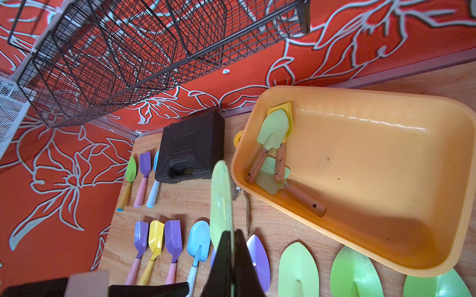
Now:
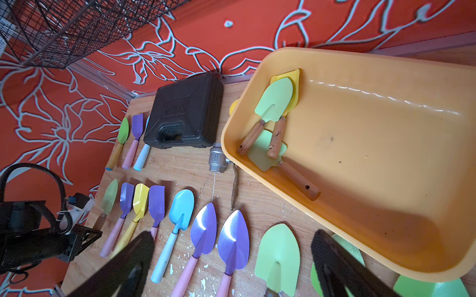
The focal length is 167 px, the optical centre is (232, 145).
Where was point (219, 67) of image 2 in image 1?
[218, 103]
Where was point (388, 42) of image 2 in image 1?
[360, 73]
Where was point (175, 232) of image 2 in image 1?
[195, 265]
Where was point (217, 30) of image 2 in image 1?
[216, 77]
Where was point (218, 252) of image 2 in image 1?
hidden
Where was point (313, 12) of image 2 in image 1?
[295, 58]
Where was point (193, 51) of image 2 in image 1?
[195, 93]
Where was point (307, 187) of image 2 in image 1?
[314, 205]
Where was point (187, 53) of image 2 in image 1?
[190, 95]
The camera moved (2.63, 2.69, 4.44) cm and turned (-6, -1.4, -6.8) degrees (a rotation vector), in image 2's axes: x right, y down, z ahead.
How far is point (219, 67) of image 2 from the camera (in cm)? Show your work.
Same point in image 1: (218, 103)
Lens distortion: small, but non-square pixels can throw off triangulation
Depth by eye ≈ 49.7 cm
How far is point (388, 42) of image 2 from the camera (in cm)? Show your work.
Same point in image 1: (360, 73)
Lens distortion: small, but non-square pixels can throw off triangulation
Depth by eye ≈ 32.6 cm
